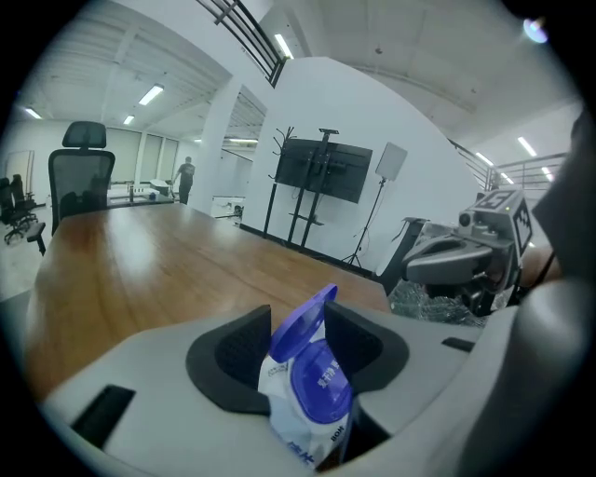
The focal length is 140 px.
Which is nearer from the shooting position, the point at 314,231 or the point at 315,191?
the point at 315,191

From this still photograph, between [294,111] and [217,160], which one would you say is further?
[294,111]

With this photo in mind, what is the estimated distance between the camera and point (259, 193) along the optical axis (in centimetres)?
233.9

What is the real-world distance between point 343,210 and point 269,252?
180.6cm

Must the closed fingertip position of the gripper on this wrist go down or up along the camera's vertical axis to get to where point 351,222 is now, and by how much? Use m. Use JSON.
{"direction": "up", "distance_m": 0.266}

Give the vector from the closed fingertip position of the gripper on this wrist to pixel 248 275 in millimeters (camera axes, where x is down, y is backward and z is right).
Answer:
(27, -166, -116)

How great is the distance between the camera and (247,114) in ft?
8.604

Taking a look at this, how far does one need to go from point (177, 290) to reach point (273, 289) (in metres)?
0.169

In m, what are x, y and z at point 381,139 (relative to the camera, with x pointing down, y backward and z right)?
(-1.428, -1.652, 1.181)

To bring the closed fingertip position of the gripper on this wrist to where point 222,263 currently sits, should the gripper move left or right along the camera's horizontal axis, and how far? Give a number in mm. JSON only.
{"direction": "left", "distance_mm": 182}

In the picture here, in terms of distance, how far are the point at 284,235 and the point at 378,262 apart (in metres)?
1.556

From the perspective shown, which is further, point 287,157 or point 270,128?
point 270,128

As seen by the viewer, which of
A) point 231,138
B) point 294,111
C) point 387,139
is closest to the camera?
point 387,139

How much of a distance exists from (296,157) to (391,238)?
1.780 metres

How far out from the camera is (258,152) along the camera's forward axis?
220.6 centimetres

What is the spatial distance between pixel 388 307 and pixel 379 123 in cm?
247.8

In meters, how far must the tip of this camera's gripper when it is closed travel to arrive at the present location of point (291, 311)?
0.135

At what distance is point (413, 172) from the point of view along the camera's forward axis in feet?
5.335

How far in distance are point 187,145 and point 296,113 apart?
588.8cm

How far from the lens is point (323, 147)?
1558mm

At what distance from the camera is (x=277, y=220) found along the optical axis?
232.4 cm

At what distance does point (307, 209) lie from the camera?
2.091 meters

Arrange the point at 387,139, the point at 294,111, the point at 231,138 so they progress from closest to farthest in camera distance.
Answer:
the point at 387,139
the point at 294,111
the point at 231,138

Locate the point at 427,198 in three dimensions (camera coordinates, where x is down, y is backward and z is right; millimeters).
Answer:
(-563, -1637, 1894)

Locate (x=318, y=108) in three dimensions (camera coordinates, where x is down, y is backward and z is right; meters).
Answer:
(-2.057, -1.787, 0.278)

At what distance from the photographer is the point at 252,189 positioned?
2.364 m

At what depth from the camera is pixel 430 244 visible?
0.144 meters
